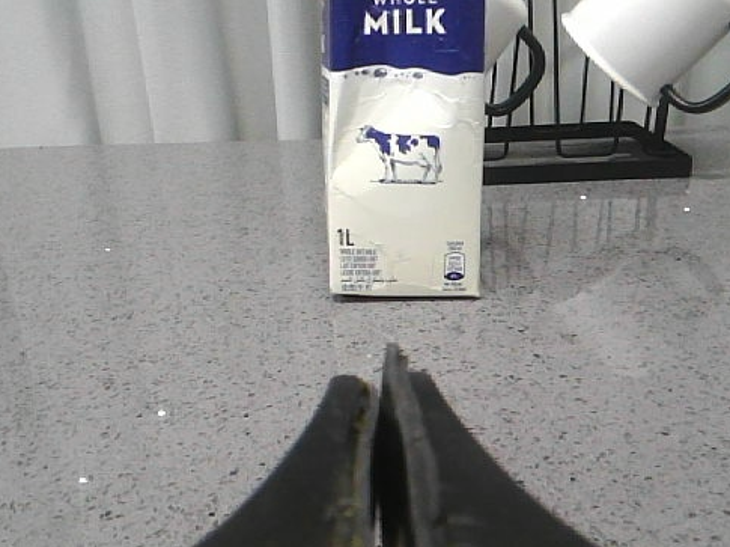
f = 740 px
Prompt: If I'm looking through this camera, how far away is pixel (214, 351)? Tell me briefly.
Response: Depth: 33.3 centimeters.

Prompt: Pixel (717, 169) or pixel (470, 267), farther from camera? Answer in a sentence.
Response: That would be pixel (717, 169).

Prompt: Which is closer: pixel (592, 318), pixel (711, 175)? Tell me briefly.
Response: Pixel (592, 318), I think.

